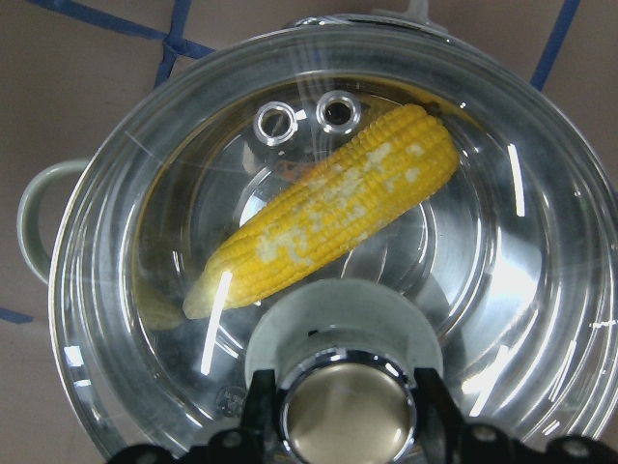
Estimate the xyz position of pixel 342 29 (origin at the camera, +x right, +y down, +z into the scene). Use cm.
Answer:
(1.1, -8.0, 17.9)

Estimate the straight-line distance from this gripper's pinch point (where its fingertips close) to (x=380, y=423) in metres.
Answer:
0.024

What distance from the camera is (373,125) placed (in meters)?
0.225

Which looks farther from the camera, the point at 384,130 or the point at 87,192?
the point at 384,130

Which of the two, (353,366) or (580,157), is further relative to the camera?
(580,157)

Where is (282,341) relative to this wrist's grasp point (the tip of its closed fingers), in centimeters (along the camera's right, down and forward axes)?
(-2.3, -1.9, 0.1)

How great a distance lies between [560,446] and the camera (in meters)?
0.104

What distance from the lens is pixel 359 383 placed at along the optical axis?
0.138 m

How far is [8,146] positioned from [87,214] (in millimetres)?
189

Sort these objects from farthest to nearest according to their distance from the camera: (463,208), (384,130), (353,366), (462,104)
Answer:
(463,208)
(384,130)
(462,104)
(353,366)

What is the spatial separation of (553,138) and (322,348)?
13.3 centimetres

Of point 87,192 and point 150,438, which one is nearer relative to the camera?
point 87,192

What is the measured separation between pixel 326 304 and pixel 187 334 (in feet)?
0.370

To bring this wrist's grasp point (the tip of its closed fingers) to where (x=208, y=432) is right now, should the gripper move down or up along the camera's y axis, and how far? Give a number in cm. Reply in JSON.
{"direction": "down", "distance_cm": 4.6}

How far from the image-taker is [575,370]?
0.700 ft

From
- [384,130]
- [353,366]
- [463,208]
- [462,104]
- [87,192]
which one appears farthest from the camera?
[463,208]

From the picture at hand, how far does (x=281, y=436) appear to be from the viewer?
0.457 ft

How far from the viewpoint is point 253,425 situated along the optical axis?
117 millimetres

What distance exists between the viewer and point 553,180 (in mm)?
202

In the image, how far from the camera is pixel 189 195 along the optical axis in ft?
0.759

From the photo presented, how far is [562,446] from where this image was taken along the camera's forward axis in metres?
0.104

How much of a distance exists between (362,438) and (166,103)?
0.479 feet

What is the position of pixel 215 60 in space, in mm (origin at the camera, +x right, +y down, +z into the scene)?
(-40, -68, 180)

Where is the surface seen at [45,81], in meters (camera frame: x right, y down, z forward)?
(-0.184, -0.101, 0.304)

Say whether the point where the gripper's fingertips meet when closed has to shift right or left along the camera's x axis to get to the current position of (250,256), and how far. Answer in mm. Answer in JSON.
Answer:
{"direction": "left", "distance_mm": 45}

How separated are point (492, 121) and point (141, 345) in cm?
19.7

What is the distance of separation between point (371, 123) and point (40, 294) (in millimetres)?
292
